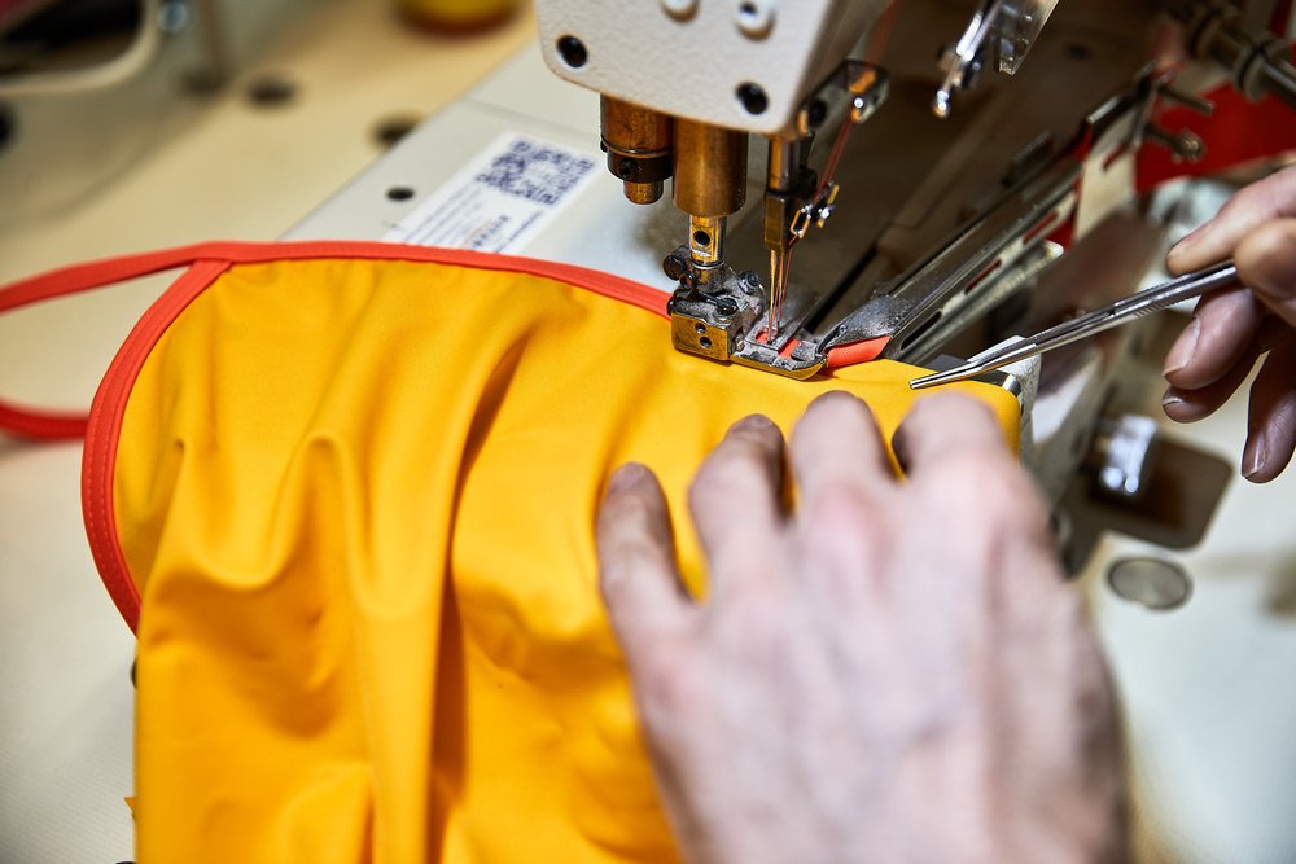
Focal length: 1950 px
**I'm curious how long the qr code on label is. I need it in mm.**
31 mm

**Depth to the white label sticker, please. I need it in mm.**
494 mm

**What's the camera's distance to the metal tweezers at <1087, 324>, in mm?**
419 mm

